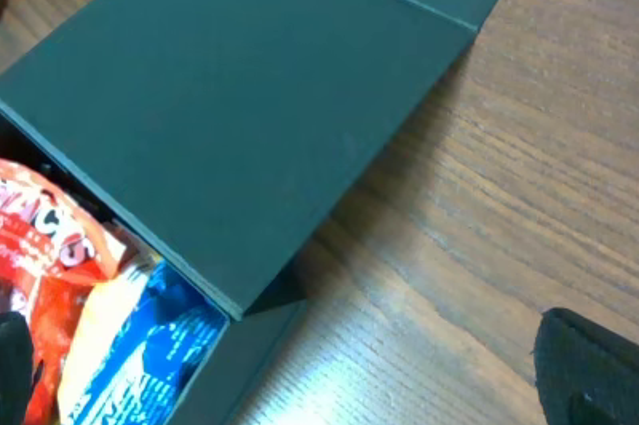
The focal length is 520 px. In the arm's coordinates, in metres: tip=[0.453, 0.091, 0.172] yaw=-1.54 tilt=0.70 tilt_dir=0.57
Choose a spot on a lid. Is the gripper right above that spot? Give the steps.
Lid: pixel (214, 95)
Going straight down, the gripper lands at: (421, 283)
Offset right in the image ≈ -0.094 m
Offset up in the image ≈ 0.095 m
Image right, in the arm's axes = (cos(yaw), sin(yaw)) = (cos(-1.54), sin(-1.54)) = (0.031, -1.000)
Image up, in the arm's axes = (-sin(yaw), cos(yaw)) = (1.000, 0.031)
Move = offset right * image right + offset up * image up = -0.094 * (0.031, -1.000) + 0.095 * (1.000, 0.031) = (0.092, 0.097) m
Target = tip + move = (0.453, 0.091) + (0.092, 0.097) = (0.545, 0.188) m
Distance to move = sqrt(0.092^2 + 0.097^2) = 0.134 m
Lined up (within 0.02 m)? 0.134 >= 0.02, so no
